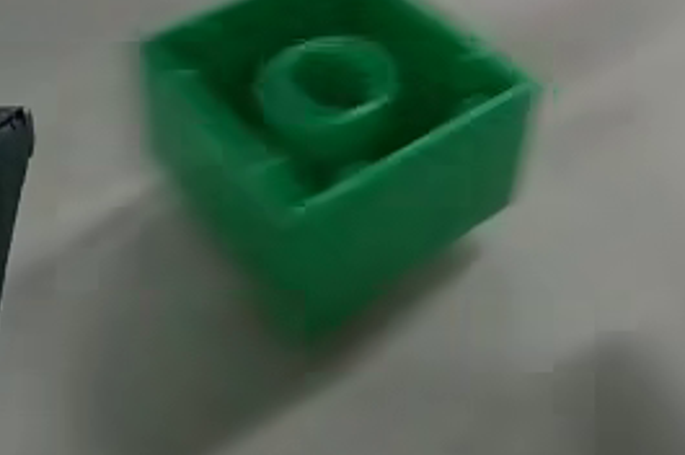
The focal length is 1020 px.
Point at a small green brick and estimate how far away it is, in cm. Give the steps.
Location: (337, 166)
Edges: (200, 215), (458, 28)
Apparent size = √((458 - 200)² + (215 - 28)²) = 319 px
True size ≈ 3.7 cm
Depth = focal length × true size / apparent size = 1020 × 3.7 / 319 = 11.8 cm
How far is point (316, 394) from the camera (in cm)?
10.9
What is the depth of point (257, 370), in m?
0.111
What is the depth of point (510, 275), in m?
0.120
